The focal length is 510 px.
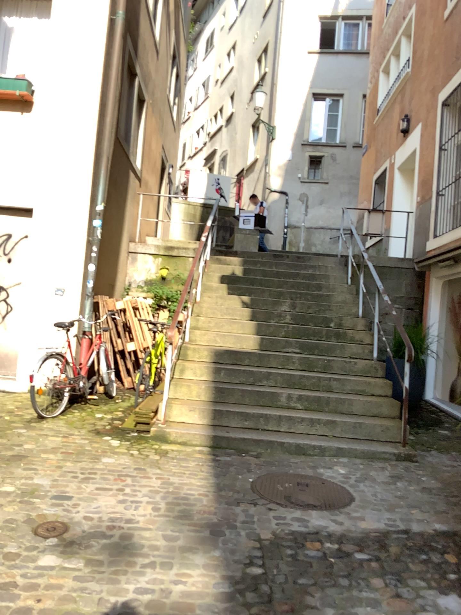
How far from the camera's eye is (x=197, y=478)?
367 centimetres

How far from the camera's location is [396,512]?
10.8ft

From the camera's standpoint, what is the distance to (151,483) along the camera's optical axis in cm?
349

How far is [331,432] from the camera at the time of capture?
4.80m

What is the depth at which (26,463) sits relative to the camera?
3.65 meters

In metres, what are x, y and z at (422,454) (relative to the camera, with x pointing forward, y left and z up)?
(4.73, -1.77, -1.38)

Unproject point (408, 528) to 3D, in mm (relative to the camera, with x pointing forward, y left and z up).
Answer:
(3037, -1052, -1327)

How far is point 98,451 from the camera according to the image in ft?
13.2

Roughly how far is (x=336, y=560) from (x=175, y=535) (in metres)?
0.86

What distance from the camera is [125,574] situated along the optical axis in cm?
235

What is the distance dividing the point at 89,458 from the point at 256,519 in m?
1.46

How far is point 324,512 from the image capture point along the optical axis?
3.24m

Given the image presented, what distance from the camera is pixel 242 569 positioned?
8.13 ft

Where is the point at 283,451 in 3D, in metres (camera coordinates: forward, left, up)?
(4.47, -0.45, -1.28)

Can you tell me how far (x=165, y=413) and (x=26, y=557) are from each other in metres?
2.39
